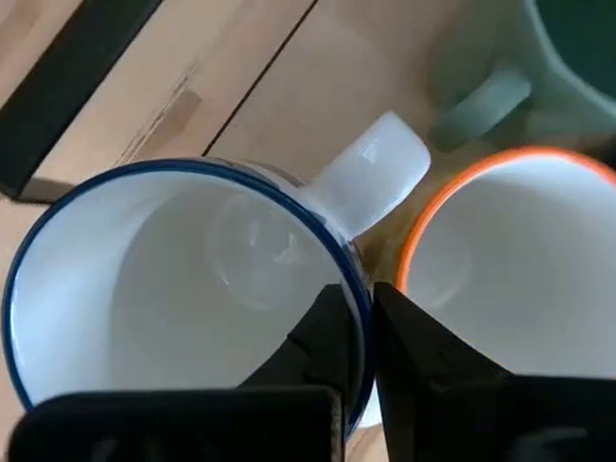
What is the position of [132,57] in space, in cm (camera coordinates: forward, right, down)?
(25.0, -10.5, -10.4)

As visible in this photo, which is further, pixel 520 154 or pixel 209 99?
pixel 209 99

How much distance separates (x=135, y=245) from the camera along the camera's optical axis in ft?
0.413

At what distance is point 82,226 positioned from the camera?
0.107 m

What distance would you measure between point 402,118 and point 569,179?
11.1 cm

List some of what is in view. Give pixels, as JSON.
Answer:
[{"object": "handle", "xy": [375, 167]}]

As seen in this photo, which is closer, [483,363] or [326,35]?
[483,363]

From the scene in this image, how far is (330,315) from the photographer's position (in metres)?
0.084

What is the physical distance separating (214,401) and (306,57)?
0.682 feet

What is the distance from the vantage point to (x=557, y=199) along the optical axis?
133 mm

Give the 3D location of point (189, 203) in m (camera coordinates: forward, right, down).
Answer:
(0.128, -0.036, -0.008)

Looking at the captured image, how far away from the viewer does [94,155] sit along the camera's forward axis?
0.249m

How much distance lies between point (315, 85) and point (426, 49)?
6.4 centimetres

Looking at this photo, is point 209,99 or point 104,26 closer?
point 104,26

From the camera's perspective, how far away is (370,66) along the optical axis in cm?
21.9

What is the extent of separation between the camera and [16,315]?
0.330 feet

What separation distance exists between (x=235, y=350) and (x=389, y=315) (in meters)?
0.069

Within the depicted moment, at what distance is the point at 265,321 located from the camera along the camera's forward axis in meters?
0.140
